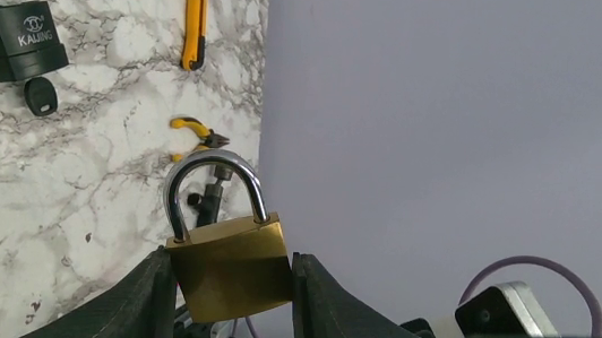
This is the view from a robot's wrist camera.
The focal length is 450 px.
If the black padlock at column 18, row 35 gets picked up only if it is not closer to the camera than the brass padlock at column 232, row 270, does the black padlock at column 18, row 35 get picked up? Answer in JSON. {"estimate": "yes"}
Is it untrue that the brass padlock at column 232, row 270 is not right of the black padlock at column 18, row 35? Answer in JSON. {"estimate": "yes"}
To drag a cursor across this photo from the brass padlock at column 232, row 270 to the black padlock at column 18, row 35, which way would you move the mouse, right or left? Answer in JSON. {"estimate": "left"}
If they were matching objects, which would take up fewer pixels in this wrist-camera shot, the brass padlock at column 232, row 270 or the black padlock at column 18, row 35? Answer in JSON. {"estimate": "the black padlock"}
